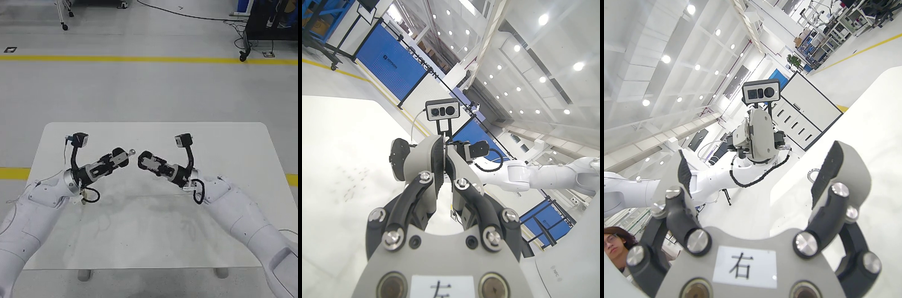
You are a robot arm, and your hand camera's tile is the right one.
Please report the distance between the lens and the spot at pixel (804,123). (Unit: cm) around 207.8cm
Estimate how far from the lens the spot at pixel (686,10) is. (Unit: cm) around 297.2cm
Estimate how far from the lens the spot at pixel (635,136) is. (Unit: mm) around 4332mm
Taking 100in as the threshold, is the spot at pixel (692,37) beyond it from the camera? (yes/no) yes
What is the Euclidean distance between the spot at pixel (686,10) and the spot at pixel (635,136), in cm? around 381.3cm
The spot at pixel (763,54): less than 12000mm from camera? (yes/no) yes
